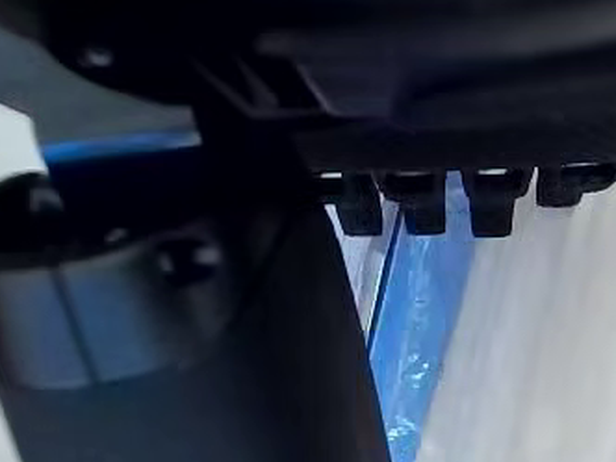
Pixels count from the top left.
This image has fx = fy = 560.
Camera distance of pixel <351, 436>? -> 6.9cm.
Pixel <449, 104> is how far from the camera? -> 6.1cm.
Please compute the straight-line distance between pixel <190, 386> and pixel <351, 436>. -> 2.4cm.
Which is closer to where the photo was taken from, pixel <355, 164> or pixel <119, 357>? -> Pixel <119, 357>.
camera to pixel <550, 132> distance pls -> 6.7cm.
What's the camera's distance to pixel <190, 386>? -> 5.5cm.
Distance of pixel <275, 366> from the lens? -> 5.8cm.
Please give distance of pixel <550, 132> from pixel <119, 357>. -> 5.4cm.
